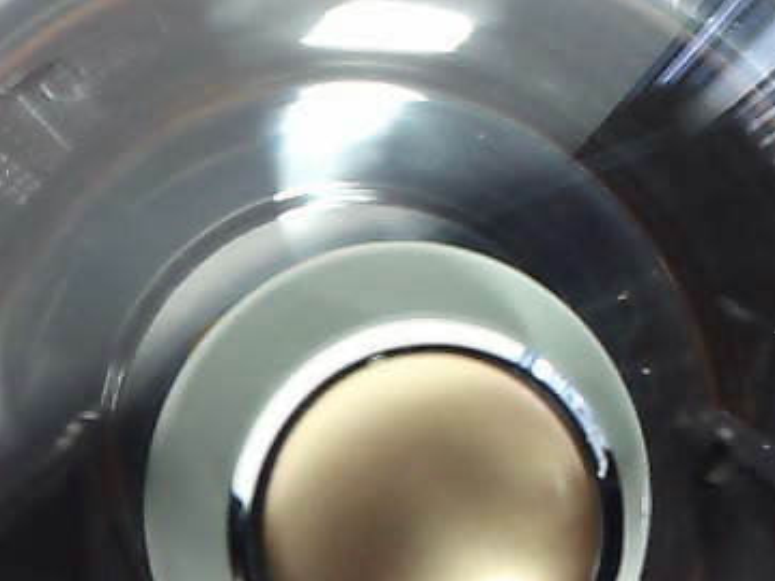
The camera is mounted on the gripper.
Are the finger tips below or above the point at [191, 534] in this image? above
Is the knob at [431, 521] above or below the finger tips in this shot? below
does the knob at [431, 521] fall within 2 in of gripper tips yes
